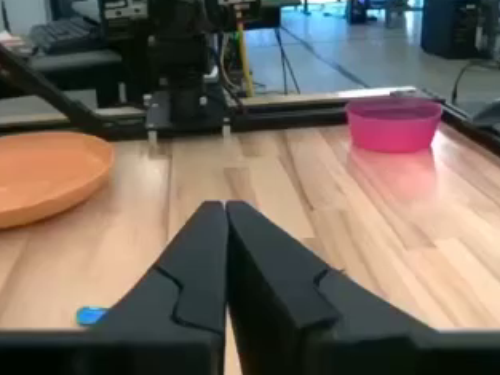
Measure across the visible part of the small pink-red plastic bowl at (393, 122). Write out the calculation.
Physical size ~ 10.3 cm
Edges: (349, 125), (436, 125)
Size in the image = 436 - 349 = 87 px
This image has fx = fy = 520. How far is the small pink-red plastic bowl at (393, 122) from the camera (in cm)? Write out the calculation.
Distance from the camera = focal length * physical size / size in the image = 520 * 10.3 / 87 = 61.6 cm
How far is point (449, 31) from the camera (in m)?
4.503
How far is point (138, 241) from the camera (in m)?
0.485
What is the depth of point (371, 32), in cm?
548.2
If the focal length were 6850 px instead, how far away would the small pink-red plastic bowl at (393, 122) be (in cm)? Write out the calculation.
Distance from the camera = focal length * physical size / size in the image = 6850 * 10.3 / 87 = 811.0 cm
